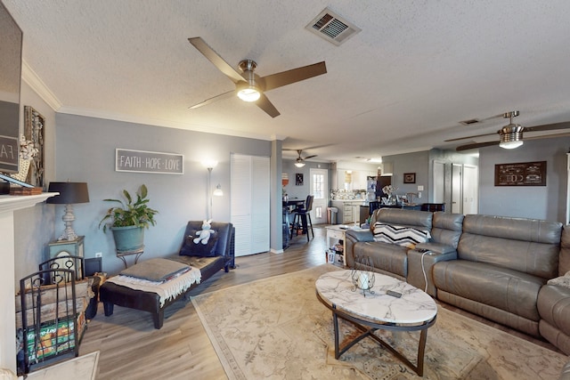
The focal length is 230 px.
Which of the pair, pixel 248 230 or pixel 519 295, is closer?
pixel 519 295

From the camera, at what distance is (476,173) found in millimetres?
7859

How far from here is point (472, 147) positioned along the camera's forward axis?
3.95 meters

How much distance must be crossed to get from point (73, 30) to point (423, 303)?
10.5 ft

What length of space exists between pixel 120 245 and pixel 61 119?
1.87 m

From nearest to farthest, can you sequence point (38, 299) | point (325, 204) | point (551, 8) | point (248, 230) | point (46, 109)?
1. point (551, 8)
2. point (38, 299)
3. point (46, 109)
4. point (248, 230)
5. point (325, 204)

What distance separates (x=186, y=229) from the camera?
3688 mm

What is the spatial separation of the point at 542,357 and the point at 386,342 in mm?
1142

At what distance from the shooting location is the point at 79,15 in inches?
57.1

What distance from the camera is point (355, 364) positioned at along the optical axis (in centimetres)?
171

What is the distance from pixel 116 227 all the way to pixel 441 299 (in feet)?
13.9

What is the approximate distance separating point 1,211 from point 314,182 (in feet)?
25.3

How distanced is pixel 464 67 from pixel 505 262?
2.13 meters

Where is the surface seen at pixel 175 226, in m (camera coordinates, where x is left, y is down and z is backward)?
(1.84, 0.62, -3.81)

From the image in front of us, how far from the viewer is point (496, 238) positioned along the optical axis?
266 centimetres

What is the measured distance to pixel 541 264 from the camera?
90.4 inches

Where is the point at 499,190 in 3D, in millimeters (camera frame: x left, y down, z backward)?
(-4921, 0, -5180)

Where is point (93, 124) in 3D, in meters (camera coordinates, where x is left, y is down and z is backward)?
(2.74, -0.94, -3.22)

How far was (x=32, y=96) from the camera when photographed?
235cm

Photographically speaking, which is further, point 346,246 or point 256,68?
point 346,246

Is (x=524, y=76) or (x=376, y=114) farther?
(x=376, y=114)

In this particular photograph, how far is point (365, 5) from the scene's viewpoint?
1349 millimetres

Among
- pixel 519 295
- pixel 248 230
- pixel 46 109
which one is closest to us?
pixel 519 295
